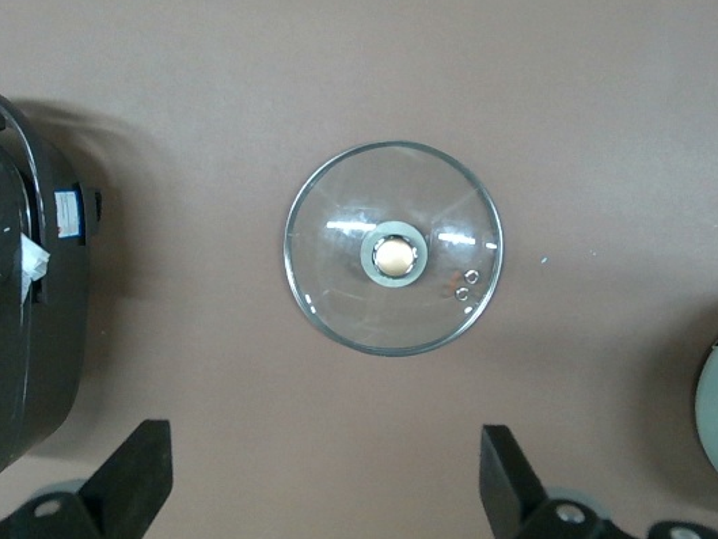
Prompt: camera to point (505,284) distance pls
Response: approx. 59.1 centimetres

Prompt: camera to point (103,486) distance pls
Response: approx. 11.7 centimetres

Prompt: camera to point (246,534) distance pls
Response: approx. 64.8 centimetres

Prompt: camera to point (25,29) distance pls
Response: approx. 56.7 centimetres

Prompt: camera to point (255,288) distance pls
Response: approx. 60.3 centimetres

